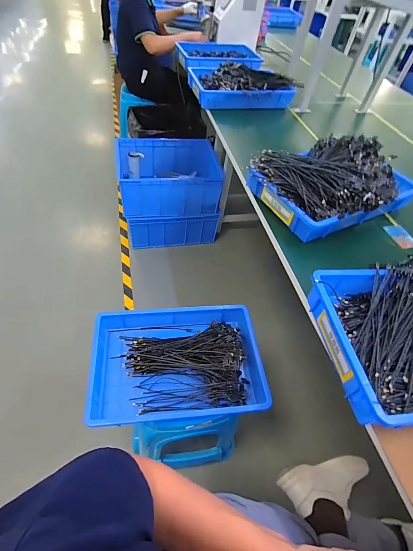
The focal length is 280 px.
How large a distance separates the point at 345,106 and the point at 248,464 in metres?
1.817

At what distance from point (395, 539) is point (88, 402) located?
93.8 centimetres

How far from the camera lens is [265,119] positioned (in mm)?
1382

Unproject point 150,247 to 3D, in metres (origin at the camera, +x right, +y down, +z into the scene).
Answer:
(-0.361, -0.173, 1.753)

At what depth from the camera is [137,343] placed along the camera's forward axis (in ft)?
2.643

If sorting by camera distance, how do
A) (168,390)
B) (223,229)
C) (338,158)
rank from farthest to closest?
(223,229) > (338,158) > (168,390)

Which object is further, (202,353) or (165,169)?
(165,169)

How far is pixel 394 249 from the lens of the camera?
0.819 metres

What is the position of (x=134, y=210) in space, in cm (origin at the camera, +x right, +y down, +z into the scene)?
(-40.5, -35.7, 152.3)

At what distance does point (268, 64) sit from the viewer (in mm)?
1907

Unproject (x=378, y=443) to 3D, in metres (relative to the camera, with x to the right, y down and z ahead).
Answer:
(0.276, 0.273, 0.471)

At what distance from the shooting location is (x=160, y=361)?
0.756 metres

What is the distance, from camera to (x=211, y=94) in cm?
123.5

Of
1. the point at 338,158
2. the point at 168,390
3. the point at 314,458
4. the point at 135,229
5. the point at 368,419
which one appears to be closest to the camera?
the point at 368,419

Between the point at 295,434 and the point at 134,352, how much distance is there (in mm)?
812

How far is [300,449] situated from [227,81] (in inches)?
61.41

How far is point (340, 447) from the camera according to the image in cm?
111.7

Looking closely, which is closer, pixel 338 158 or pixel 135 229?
pixel 338 158

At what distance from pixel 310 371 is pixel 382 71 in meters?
1.371

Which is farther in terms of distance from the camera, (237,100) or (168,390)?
(237,100)

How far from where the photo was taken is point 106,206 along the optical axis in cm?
206.5

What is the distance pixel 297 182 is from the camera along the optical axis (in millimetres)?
774

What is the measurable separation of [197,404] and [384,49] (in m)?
1.764
